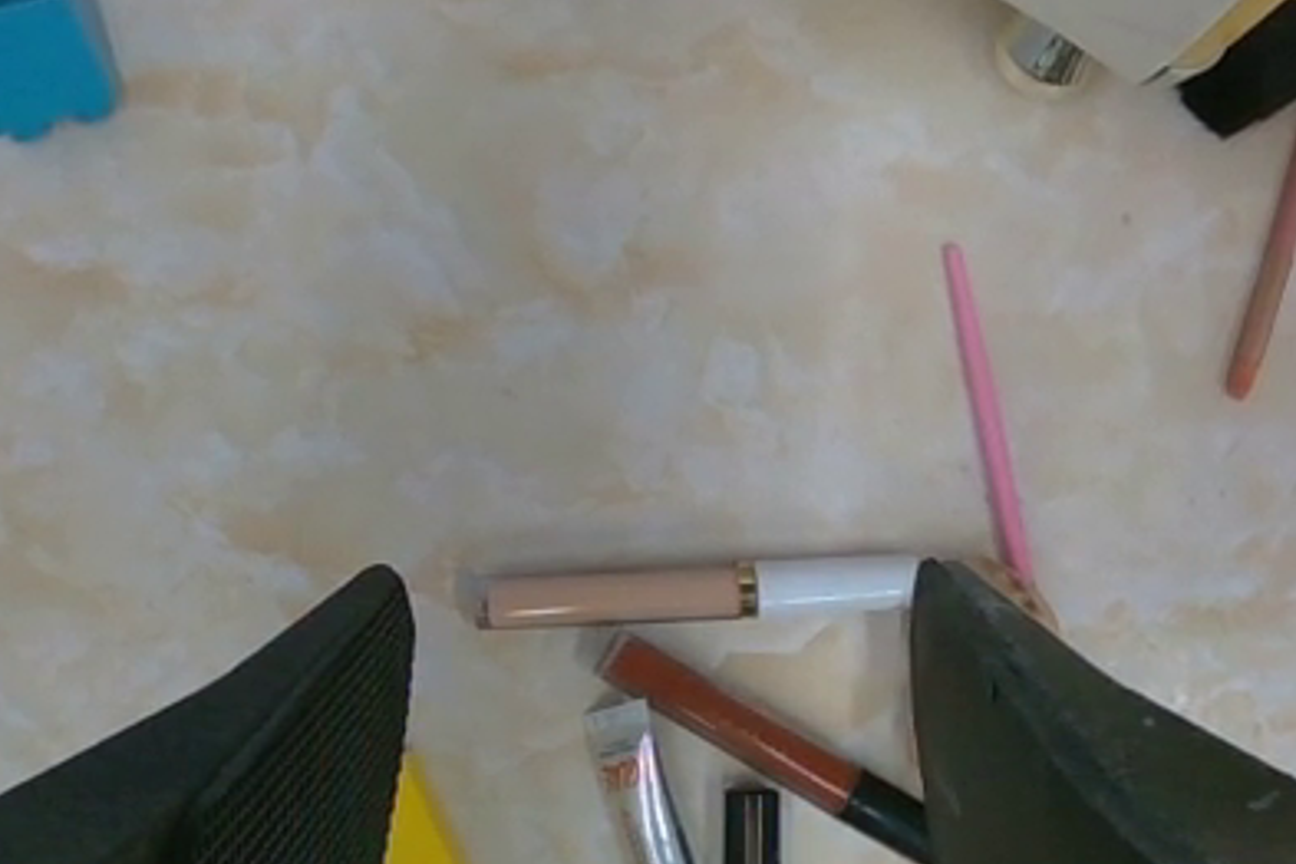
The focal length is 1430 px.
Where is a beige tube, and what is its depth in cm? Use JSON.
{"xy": [700, 591], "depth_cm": 33.3}
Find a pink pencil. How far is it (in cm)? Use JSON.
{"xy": [961, 295], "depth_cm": 35.6}
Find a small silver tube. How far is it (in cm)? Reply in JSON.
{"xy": [621, 723], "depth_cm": 33.4}
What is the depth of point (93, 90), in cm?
33.9
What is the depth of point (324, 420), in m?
0.346
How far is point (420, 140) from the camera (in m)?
0.356
